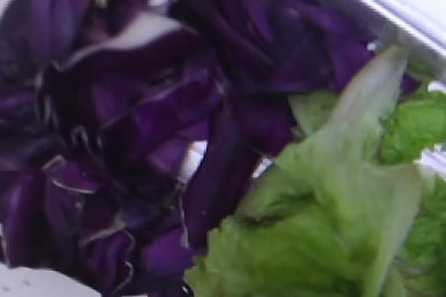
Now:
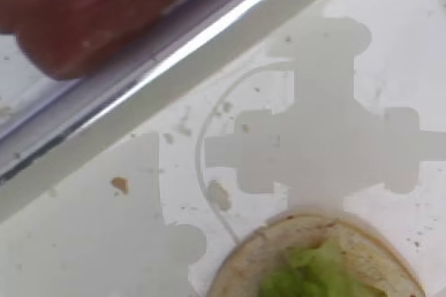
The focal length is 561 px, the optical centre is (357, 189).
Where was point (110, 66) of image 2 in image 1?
out of view
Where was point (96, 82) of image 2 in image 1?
out of view
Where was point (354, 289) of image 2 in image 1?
out of view
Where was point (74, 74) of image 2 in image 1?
out of view
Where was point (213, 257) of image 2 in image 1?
out of view
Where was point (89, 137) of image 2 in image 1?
out of view
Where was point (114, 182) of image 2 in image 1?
out of view
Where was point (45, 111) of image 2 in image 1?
out of view
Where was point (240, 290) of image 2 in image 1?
out of view
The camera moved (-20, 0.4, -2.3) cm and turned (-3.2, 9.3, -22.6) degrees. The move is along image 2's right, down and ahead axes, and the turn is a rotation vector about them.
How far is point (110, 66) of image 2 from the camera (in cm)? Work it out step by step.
In image 1: out of view, so can't triangulate
Depth ≈ 18.0 cm
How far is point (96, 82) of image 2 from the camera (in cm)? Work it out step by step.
In image 1: out of view, so can't triangulate
Depth ≈ 18.2 cm
